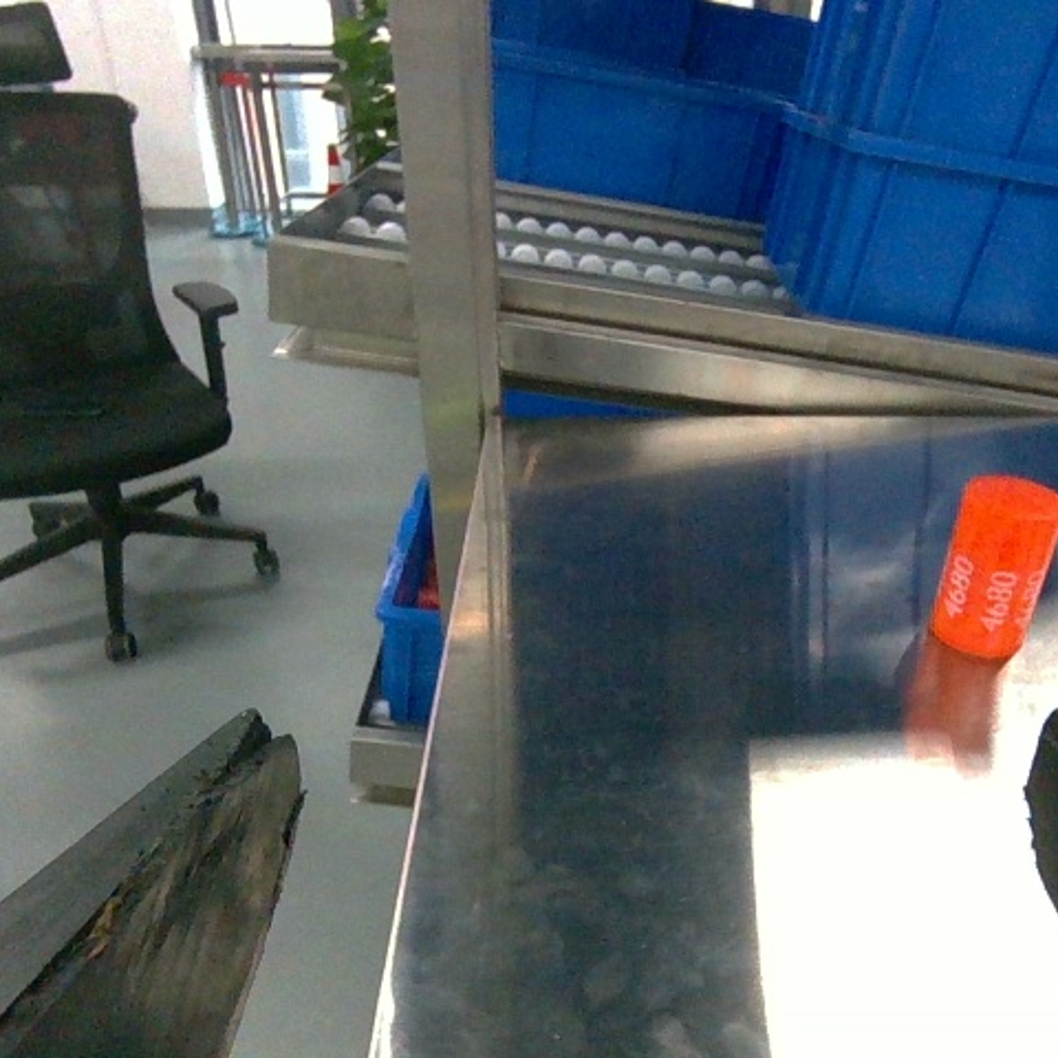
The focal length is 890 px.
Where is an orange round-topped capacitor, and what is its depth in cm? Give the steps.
Position in the image: (1010, 516)
Endpoints: (969, 653), (1023, 479)
Span in the image = sqrt((1023 - 969)^2 + (653 - 479)^2) = 182 px
True span: about 9.3 cm
Distance = focal length * true span / span in the image = 890 * 9.3 / 182 = 45.5 cm
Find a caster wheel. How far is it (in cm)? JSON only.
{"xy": [124, 649], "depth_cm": 171.2}
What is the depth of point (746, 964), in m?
0.30
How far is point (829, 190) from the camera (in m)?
0.79
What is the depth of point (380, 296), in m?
0.73
